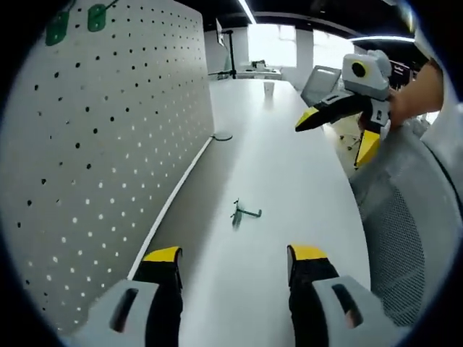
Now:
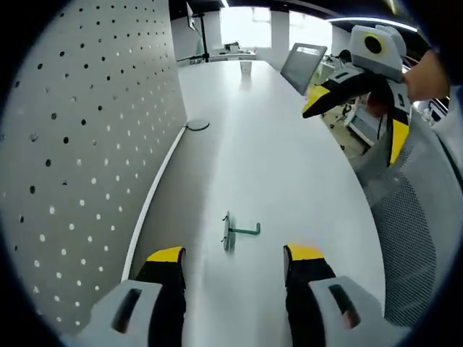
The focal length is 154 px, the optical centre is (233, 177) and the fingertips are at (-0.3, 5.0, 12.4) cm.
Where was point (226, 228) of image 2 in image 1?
[235, 207]
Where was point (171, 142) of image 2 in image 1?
[199, 148]
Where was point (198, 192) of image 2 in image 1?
[216, 191]
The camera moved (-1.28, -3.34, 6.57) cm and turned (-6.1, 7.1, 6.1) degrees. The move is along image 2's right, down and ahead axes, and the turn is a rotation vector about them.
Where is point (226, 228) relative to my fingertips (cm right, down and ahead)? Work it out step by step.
Match in image 1: (235, 207)
Lens distortion: small
Corrected for the turn = (235, 207) rotated by (6.1, -7.1, -6.1) degrees = (218, 191)
Disparity in y = 191 - 228 = -37 px
Pixels from centre = 191 - 177 = 14 px
Depth = (focal length * move down - pixels from centre * move ahead) / disparity = (154 * (-3.34) - 14 * 6.57) / (-37) = (-514.36 - 91.98) / (-37) = -606.34 / (-37) = 16.4 cm
Right of the camera ≈ -0.8 cm
Down from the camera ≈ 5.7 cm
Offset = (right, down, depth) - fingertips = (-0.8, 5.7, 16.4) - (-0.3, 5.0, 12.4) = (-0.5, 0.7, 4.0) cm
Between the fingers? no
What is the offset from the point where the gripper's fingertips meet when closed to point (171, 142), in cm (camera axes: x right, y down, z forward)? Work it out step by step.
Match in image 1: (199, 148)
Lens distortion: too large to triangulate
Depth by eye ≈ 27.4 cm
Right of the camera ≈ -12.1 cm
Down from the camera ≈ -6.6 cm
Offset = (right, down, depth) - fingertips = (-12.1, -6.6, 27.4) - (-0.3, 5.0, 12.4) = (-11.8, -11.6, 15.0) cm
Between the fingers? no
